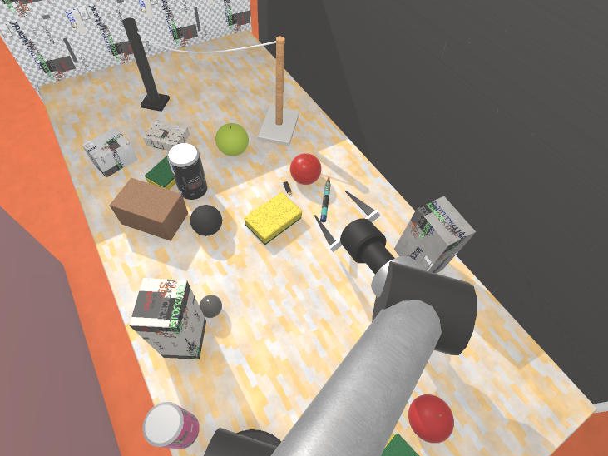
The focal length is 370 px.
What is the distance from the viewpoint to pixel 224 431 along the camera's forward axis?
1.639 feet

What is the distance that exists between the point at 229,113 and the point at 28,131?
171.7cm

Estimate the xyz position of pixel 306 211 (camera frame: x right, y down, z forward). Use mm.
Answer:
(6, -39, 852)

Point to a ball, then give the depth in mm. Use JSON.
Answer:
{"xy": [210, 305], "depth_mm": 676}

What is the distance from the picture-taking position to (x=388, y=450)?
0.581 metres

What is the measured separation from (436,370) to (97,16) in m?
1.184

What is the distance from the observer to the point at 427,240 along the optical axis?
69.1cm

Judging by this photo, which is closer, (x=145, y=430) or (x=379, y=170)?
(x=145, y=430)

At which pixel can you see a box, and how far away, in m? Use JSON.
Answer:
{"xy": [169, 318], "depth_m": 0.511}

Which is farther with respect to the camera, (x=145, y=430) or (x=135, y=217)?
(x=135, y=217)

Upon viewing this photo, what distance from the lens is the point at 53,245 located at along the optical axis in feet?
5.533

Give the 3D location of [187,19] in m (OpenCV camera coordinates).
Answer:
(-0.353, -0.634, 1.100)

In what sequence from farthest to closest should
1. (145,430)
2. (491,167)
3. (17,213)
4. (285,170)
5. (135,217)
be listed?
(17,213), (285,170), (135,217), (491,167), (145,430)

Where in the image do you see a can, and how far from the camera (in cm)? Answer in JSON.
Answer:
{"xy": [170, 426], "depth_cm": 49.0}

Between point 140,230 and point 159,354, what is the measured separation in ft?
0.900

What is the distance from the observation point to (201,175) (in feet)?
2.638

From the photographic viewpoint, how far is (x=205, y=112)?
3.298ft

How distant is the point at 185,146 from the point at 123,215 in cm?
19.2

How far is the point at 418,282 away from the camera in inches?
20.47

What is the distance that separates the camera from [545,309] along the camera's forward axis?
73.2cm
